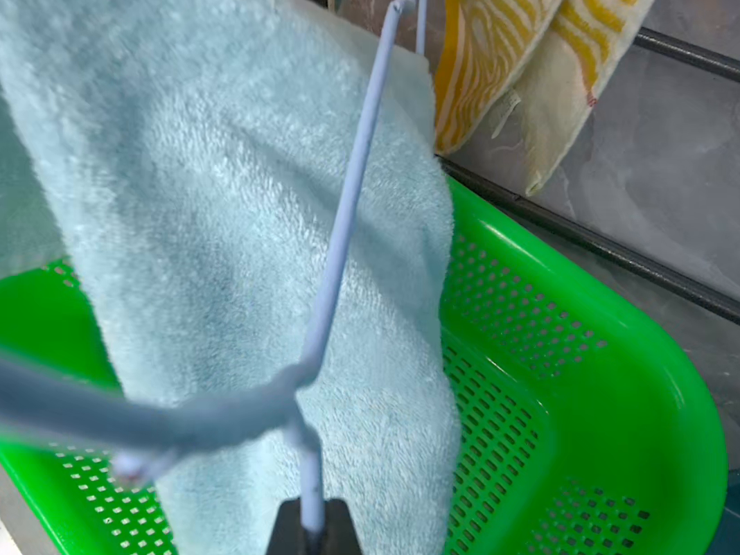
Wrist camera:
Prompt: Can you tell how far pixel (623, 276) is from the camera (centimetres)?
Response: Approximately 36.1 cm.

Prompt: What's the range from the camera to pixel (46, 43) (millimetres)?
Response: Somewhere near 93 mm.

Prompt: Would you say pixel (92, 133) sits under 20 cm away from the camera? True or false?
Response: True.

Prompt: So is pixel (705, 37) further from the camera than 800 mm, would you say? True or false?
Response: False.

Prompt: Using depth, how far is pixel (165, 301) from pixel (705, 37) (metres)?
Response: Around 0.501 m.

